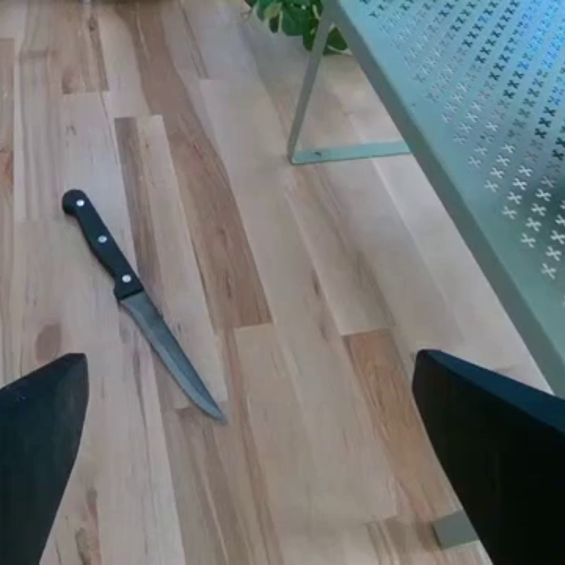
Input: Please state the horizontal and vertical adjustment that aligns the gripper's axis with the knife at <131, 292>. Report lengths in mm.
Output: 68 millimetres left and 74 millimetres down
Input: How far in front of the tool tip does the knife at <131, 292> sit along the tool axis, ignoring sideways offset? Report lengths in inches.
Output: approx. 9.2 inches
